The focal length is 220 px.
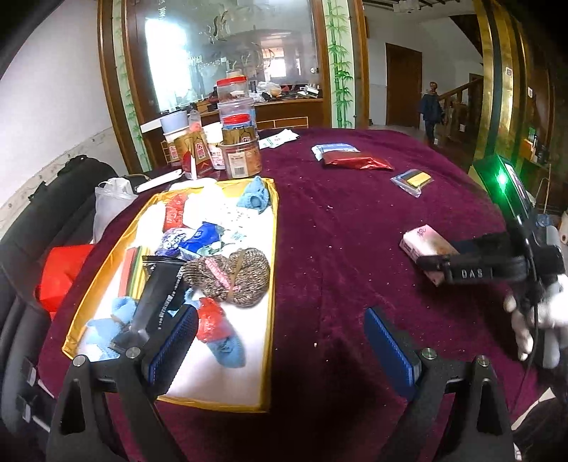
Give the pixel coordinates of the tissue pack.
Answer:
(424,243)

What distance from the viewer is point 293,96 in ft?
3.581

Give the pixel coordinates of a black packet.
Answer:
(156,302)

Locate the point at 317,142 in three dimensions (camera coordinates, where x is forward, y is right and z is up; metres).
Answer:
(0.595, 0.111, 0.306)

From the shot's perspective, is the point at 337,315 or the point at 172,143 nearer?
the point at 337,315

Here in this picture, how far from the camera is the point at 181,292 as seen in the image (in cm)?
19.8

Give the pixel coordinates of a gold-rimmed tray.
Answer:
(272,284)

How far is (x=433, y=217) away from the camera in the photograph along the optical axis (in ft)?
0.965

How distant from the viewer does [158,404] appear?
0.429 ft

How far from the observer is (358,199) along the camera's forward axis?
1.132ft

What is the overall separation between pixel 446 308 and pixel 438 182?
348mm

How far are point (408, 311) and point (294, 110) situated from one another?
1.256 metres

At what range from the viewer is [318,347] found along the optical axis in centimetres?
17.2

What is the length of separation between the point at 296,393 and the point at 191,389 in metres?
0.089

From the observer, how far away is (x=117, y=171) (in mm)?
1268

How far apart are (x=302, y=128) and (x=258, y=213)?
1.815 feet

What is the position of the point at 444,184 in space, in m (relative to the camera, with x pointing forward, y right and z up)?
(0.377, 0.373, 0.136)

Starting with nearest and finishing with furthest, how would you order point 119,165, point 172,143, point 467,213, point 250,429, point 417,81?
point 250,429
point 467,213
point 172,143
point 119,165
point 417,81

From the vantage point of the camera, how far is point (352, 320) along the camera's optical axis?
0.188 meters
